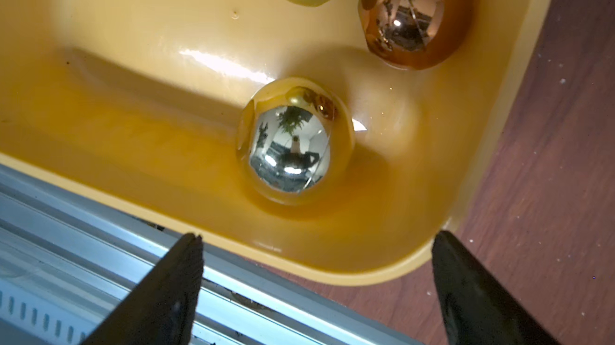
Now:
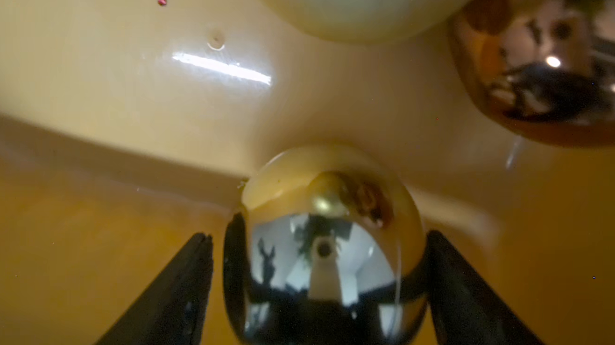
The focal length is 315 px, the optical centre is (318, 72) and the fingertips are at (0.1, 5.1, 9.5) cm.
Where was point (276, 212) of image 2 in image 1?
[270, 105]
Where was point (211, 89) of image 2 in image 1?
[229, 44]
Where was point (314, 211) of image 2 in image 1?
[290, 104]
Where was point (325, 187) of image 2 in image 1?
[296, 93]
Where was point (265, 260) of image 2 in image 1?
[261, 131]
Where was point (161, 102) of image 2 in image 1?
[196, 50]
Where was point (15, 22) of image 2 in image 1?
out of view
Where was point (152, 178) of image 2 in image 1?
[182, 102]
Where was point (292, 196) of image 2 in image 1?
[278, 98]
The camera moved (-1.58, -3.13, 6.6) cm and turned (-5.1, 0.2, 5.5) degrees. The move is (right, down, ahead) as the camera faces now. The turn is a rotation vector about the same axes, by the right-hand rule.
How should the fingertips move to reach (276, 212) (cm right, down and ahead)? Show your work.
Same point in image 1: (270, 105)
Lens distortion: small
With the camera's turn undone = (270, 105) rotated by (5.1, -0.2, -5.5) degrees = (271, 81)
Shift in y = 81 - 212 = -131 px
Pixels from centre = 81 - 72 = 9 px
Depth = (focal length × move down - pixels from centre × move ahead) / shift = (315 × (-3.13) - 9 × 6.6) / (-131) = (-985.95 - 59.4) / (-131) = -1045.35 / (-131) = 8.0 cm
Right of the camera ≈ -1.1 cm
Down from the camera ≈ 3.3 cm
From the fingertips = (right, down, depth) - fingertips = (-1.1, 3.3, 8.0) - (0.1, 5.1, 9.5) = (-1.2, -1.8, -1.5) cm
Between the fingers? no
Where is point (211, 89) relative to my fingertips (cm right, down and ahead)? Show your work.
Same point in image 1: (229, 44)
Lens distortion: small, but non-square pixels can throw off triangulation
Depth ≈ 11.2 cm
Right of the camera = (x - centre x) × depth / focal length = (211 - 318) × 11.2 / 315 = -3.8 cm
Down from the camera = (y - centre y) × depth / focal length = (89 - 72) × 11.2 / 315 = 0.6 cm
From the fingertips = (right, down, depth) - fingertips = (-3.8, 0.6, 11.2) - (0.1, 5.1, 9.5) = (-3.9, -4.5, 1.7) cm
Between the fingers? no
